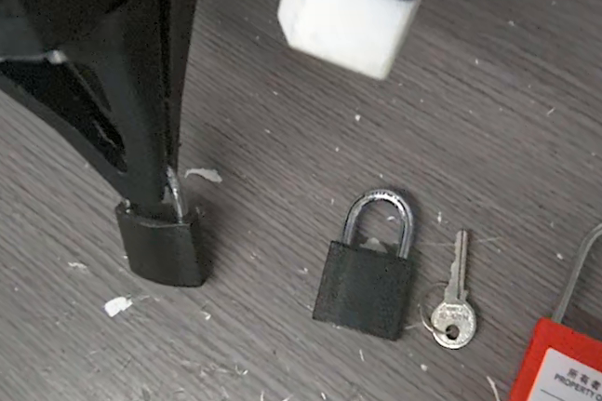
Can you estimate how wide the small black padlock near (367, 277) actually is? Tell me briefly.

Just about 0.032 meters.

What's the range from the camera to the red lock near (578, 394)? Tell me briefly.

0.199 meters from the camera.

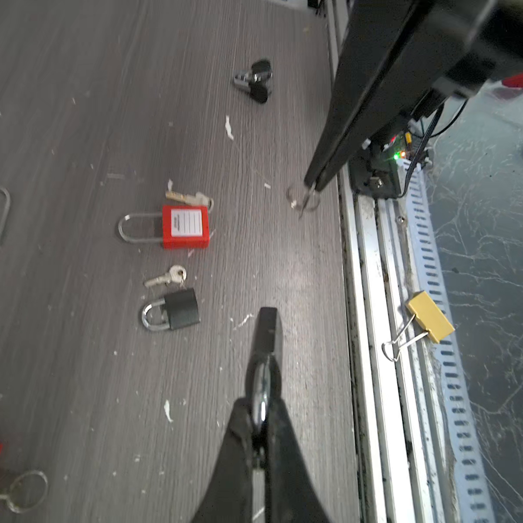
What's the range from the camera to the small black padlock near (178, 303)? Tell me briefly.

0.273 meters from the camera.

